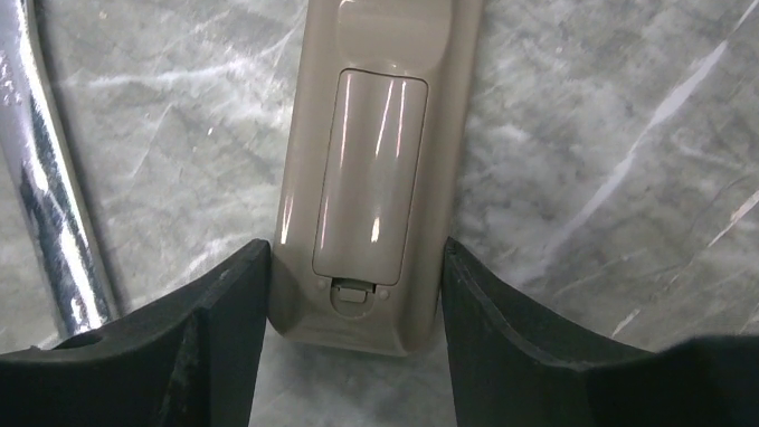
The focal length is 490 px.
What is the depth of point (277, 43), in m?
0.15
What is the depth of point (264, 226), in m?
0.16
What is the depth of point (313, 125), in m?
0.14
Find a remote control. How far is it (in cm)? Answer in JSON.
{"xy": [382, 136], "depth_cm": 13.2}
